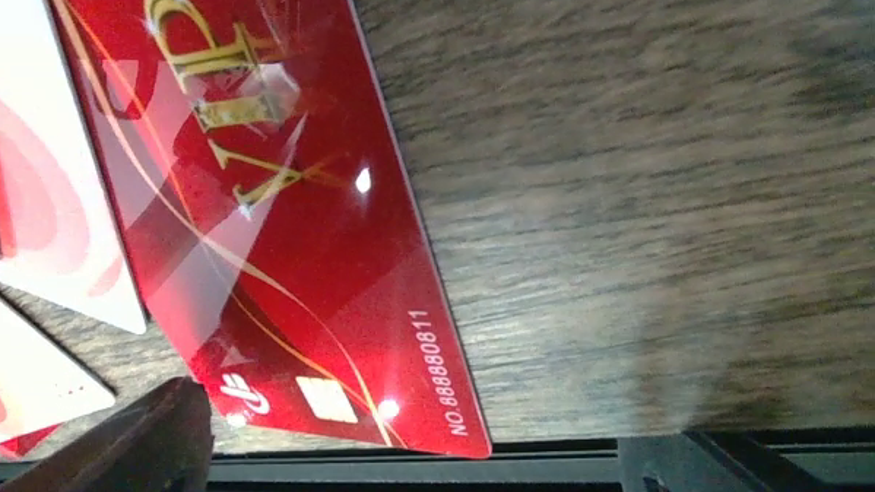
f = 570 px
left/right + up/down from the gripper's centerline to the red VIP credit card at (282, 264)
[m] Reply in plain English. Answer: The move is 0.018 m to the left and 0.031 m up.
